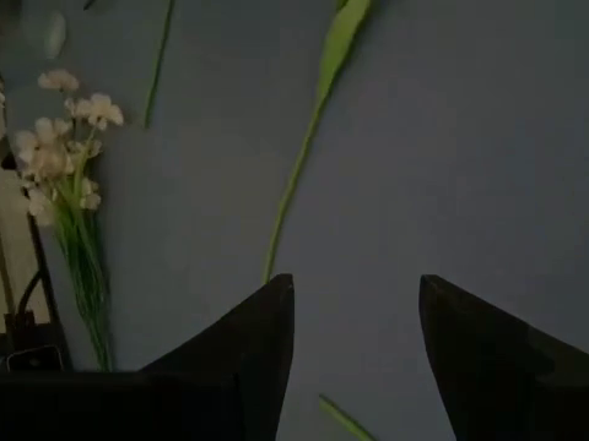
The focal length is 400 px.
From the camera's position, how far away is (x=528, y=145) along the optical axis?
201 millimetres

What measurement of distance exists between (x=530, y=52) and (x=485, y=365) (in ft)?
0.649

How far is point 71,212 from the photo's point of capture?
14.94 inches

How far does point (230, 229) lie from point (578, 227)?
0.731 ft

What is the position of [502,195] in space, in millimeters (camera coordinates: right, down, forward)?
(111, -13, 207)

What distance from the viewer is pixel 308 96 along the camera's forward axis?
0.900 feet

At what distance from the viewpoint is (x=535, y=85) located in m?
0.200

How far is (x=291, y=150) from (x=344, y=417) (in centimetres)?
17.9

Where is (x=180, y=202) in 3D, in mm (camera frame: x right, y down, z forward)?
(-92, -14, 334)

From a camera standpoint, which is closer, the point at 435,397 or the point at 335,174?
the point at 435,397

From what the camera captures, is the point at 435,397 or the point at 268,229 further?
the point at 268,229

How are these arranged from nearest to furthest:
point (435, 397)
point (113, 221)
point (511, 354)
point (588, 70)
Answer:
point (511, 354)
point (588, 70)
point (435, 397)
point (113, 221)

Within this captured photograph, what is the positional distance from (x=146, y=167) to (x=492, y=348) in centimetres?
34.1

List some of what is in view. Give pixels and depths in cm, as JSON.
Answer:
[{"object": "green stem", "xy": [297, 172], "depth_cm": 27.6}]

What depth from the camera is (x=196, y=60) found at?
0.332m

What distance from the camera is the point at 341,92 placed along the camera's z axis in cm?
26.1

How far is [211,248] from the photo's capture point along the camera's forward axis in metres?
0.315

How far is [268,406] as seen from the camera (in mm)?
78
